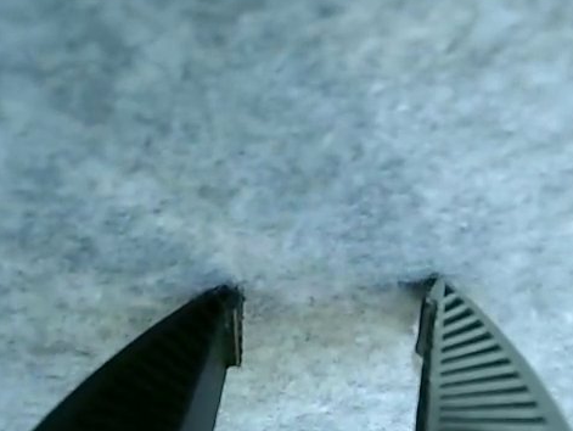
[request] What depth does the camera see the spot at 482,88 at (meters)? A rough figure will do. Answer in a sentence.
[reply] The spot at 482,88 lies at roughly 0.09 m from the camera.
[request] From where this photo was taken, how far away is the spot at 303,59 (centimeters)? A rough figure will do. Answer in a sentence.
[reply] The range from the camera to the spot at 303,59 is 8 cm.
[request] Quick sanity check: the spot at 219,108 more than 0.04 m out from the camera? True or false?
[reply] True.
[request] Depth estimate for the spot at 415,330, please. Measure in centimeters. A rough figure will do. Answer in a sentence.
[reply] The spot at 415,330 has a depth from the camera of 15 cm.
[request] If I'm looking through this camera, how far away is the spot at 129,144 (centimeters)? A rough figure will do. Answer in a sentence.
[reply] The spot at 129,144 is at a depth of 9 cm.
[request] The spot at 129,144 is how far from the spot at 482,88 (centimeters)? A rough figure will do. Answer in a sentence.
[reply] The distance of the spot at 482,88 from the spot at 129,144 is about 6 cm.
